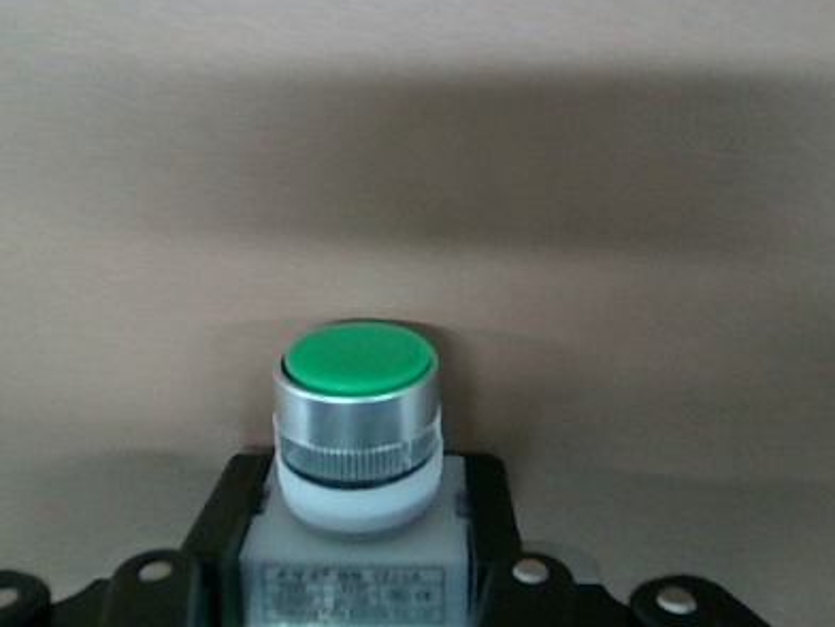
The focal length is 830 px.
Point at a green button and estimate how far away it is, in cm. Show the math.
Location: (350, 359)
Edges: (284, 359), (431, 359)
Size in pixels = 431 - 284 = 147 px
True size ~ 2.4 cm
Depth = focal length * true size / size in pixels = 830 * 2.4 / 147 = 13.6 cm
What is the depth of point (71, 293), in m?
0.149
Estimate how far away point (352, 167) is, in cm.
14.0
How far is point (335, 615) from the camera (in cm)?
12.6
